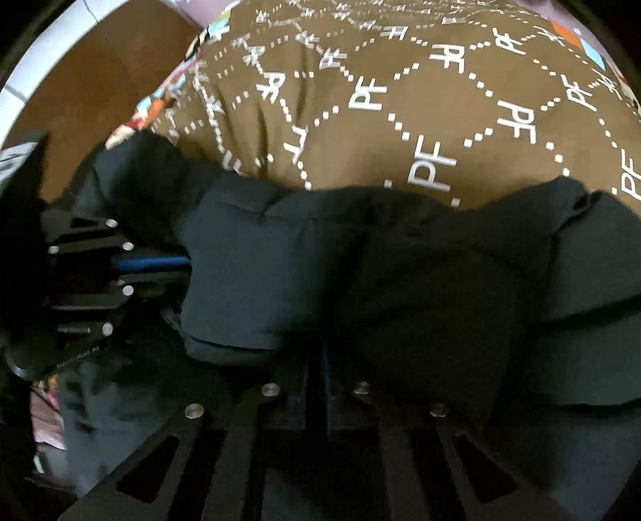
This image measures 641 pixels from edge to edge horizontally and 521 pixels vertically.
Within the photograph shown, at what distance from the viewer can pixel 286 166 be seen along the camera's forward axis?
0.162 metres

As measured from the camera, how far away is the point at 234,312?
0.123 meters

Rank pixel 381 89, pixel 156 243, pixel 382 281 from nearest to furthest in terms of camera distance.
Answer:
pixel 382 281, pixel 381 89, pixel 156 243

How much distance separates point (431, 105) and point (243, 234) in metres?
0.141

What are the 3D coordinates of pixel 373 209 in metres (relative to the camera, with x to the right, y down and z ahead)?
(0.029, -0.035, 0.118)

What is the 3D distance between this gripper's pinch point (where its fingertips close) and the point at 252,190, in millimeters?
99

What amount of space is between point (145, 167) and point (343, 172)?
14.5 centimetres

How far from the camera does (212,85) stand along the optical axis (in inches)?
7.06

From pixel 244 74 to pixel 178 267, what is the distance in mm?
199

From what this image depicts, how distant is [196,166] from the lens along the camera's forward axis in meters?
0.152

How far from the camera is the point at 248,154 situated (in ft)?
0.552

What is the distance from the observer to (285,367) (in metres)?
0.093

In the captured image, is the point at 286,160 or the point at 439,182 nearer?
the point at 439,182

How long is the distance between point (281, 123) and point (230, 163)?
0.052m

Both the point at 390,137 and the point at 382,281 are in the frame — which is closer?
the point at 382,281

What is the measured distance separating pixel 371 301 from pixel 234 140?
0.540 feet

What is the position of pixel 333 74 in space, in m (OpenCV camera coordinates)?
(0.014, -0.166, 0.149)

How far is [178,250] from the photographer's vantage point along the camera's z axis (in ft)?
0.488

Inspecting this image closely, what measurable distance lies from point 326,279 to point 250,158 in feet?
0.399

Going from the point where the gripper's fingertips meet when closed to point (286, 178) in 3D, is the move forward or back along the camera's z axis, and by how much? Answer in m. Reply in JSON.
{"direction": "forward", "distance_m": 0.033}

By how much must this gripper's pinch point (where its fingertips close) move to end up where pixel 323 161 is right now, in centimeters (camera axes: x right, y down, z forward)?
(0.4, -11.4, 1.9)

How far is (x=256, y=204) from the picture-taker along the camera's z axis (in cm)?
13.3

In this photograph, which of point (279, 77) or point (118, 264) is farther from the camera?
point (279, 77)

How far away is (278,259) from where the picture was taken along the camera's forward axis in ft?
0.383

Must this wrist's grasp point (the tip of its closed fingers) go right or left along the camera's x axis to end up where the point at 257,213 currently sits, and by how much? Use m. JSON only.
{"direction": "left", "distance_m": 0.033}

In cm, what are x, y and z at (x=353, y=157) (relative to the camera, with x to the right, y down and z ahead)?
(2.3, -7.6, 13.9)

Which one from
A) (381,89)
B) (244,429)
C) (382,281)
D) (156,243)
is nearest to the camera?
(244,429)
